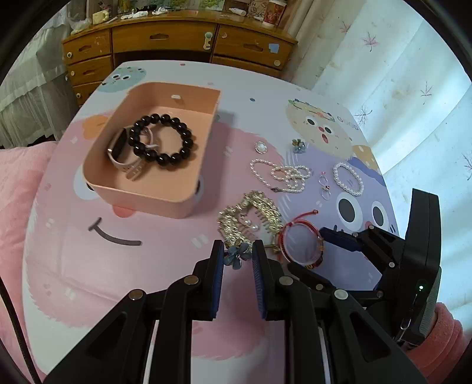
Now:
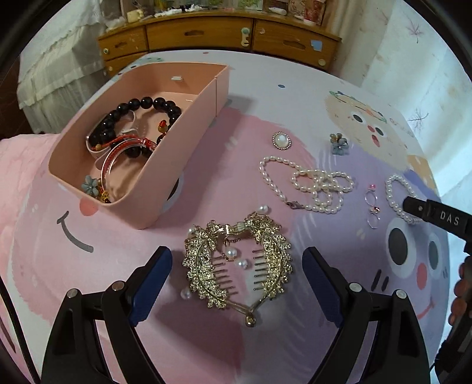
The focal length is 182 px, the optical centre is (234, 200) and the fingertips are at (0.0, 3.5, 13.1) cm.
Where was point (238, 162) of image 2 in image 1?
[236, 164]
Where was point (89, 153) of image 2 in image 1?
[112, 164]
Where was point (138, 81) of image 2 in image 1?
[141, 98]
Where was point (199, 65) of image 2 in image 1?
[198, 88]
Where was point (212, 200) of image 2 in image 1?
[226, 192]
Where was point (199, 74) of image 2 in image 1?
[197, 95]
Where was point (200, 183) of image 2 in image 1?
[215, 182]
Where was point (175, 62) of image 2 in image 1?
[175, 83]
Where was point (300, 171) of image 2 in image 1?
[276, 168]
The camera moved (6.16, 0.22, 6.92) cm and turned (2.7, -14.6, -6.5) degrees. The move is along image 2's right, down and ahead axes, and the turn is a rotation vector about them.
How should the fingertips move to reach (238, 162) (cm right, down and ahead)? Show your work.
Match in image 1: (236, 164)
Lens distortion: small
Without the rotation = (236, 164) rotated by (-2.7, 14.6, 6.5) degrees = (287, 175)
Shift in x = 287 − 238 = 49 px
Pixels from centre = 287 − 234 = 53 px
Depth = (focal length × move right − pixels from centre × move ahead) ÷ shift = (182 × 6.16 − 53 × 6.92) ÷ 49 = (1121.12 − 366.76) ÷ 49 = 754.36 ÷ 49 = 15.4 cm
Right of the camera = (x − centre x) × depth ÷ focal length = (238 − 234) × 15.4 ÷ 182 = 0.3 cm
Down from the camera = (y − centre y) × depth ÷ focal length = (162 − 200) × 15.4 ÷ 182 = -3.2 cm
Offset = (right, down, depth) − fingertips = (0.3, -3.2, 15.4) − (0.0, 3.5, 13.1) = (0.3, -6.7, 2.3) cm
Would closing now pinch that exact spot? no
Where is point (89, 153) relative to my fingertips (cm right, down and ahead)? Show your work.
Match in image 1: (112, 164)
Lens distortion: too large to triangulate
Estimated depth ≈ 14.2 cm
Right of the camera ≈ -15.5 cm
Down from the camera ≈ -5.0 cm
Offset = (right, down, depth) − fingertips = (-15.5, -5.0, 14.2) − (0.0, 3.5, 13.1) = (-15.5, -8.5, 1.1) cm
Would closing now pinch that exact spot? no
